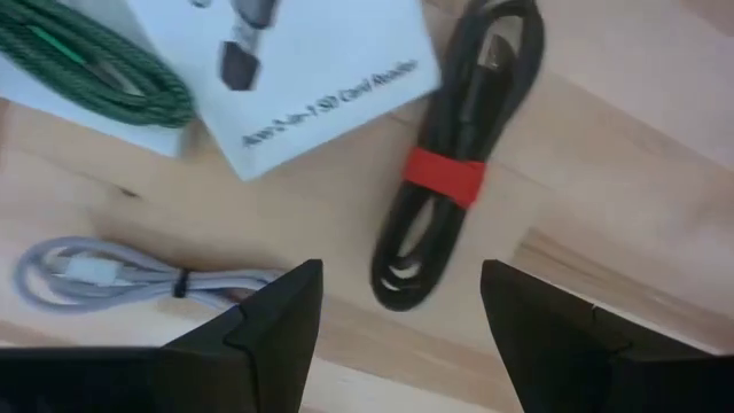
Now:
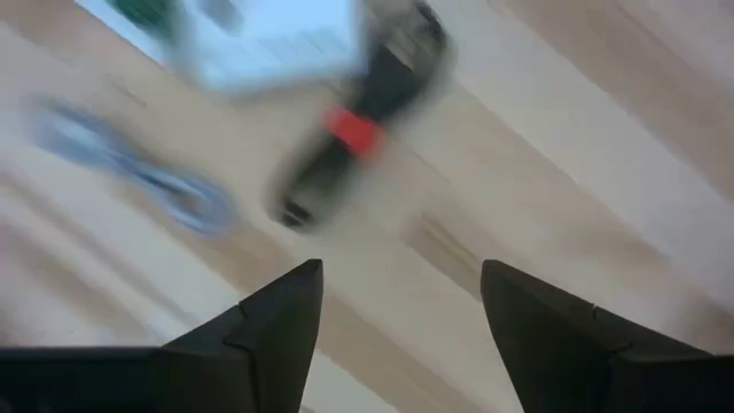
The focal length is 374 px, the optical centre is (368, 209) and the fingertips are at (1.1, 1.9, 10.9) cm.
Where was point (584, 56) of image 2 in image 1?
out of view
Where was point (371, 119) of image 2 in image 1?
[473, 159]
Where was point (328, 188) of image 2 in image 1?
[436, 249]
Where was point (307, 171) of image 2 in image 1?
[401, 233]
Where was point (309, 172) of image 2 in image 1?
[403, 234]
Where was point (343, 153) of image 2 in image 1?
[448, 207]
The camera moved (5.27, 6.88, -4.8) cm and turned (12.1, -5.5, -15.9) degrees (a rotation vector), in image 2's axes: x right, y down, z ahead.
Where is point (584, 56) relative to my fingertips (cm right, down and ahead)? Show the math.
In image 1: out of view, so can't triangulate
Estimated depth ≈ 19.4 cm
Right of the camera = (x - centre x) * depth / focal length = (584 - 368) * 19.4 / 374 = 11.2 cm
Down from the camera = (y - centre y) * depth / focal length = (56 - 209) * 19.4 / 374 = -7.9 cm
From the fingertips = (right, down, depth) - fingertips = (11.2, -7.9, 19.4) - (1.1, 1.9, 10.9) = (10.1, -9.8, 8.5) cm
Between the fingers? no
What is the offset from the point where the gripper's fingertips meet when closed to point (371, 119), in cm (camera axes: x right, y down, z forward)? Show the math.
In image 1: (473, 159)
Lens distortion: small
With the camera's turn undone = (473, 159) rotated by (-12.1, 5.5, 15.9) degrees = (512, 274)
Disparity in y = 274 - 119 = 155 px
Pixels from centre = 274 - 209 = 65 px
Depth = (focal length * move down - pixels from centre * move ahead) / disparity = (374 * 6.88 - 65 * (-4.8)) / 155 = (2573.12 - (-312)) / 155 = 2885.12 / 155 = 18.6 cm
Right of the camera = (x - centre x) * depth / focal length = (371 - 368) * 18.6 / 374 = 0.1 cm
Down from the camera = (y - centre y) * depth / focal length = (119 - 209) * 18.6 / 374 = -4.5 cm
From the fingertips = (right, down, depth) - fingertips = (0.1, -4.5, 18.6) - (1.1, 1.9, 10.9) = (-1.0, -6.4, 7.7) cm
Between the fingers? no
